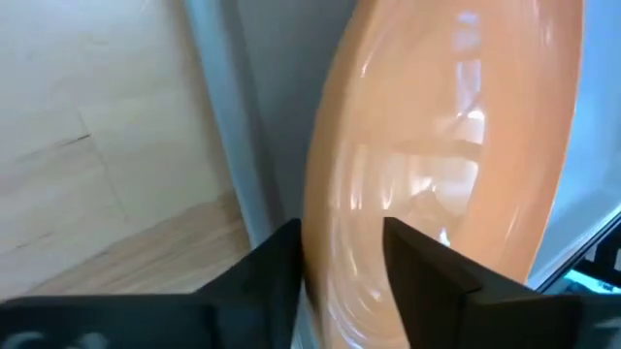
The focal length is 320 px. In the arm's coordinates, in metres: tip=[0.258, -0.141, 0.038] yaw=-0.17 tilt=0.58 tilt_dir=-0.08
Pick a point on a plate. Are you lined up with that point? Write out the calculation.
Plate: pixel (437, 165)
Where the gripper would land: (289, 200)
Offset right in the image ≈ 0.068 m
Offset up in the image ≈ 0.012 m
Image right, in the arm's axes = (cos(yaw), sin(yaw)) = (cos(-0.17), sin(-0.17)) = (0.986, -0.169)
Image up, in the arm's axes = (-sin(yaw), cos(yaw)) = (0.169, 0.986)
Move = offset right × image right + offset up × image up = 0.068 × (0.986, -0.169) + 0.012 × (0.169, 0.986) = (0.069, 0.000) m
New position = tip + move = (0.258, -0.141) + (0.069, 0.000) = (0.327, -0.141) m
Length of the move = √(0.069² + 0.000²) = 0.069 m
Lined up (within 0.02 m)? 0.069 ≥ 0.02, so no
